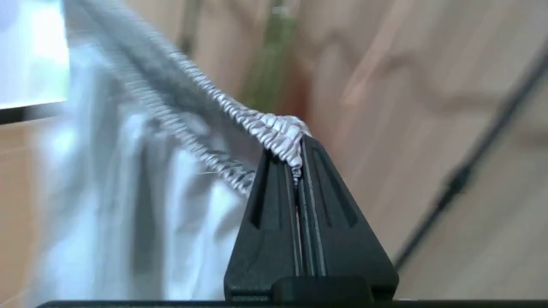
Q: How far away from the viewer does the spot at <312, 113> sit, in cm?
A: Its depth is about 72.9 centimetres.
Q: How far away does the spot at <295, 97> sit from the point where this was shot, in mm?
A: It's roughly 735 millimetres from the lens.
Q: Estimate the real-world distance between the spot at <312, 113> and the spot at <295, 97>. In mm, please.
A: About 59 millimetres, straight-line.
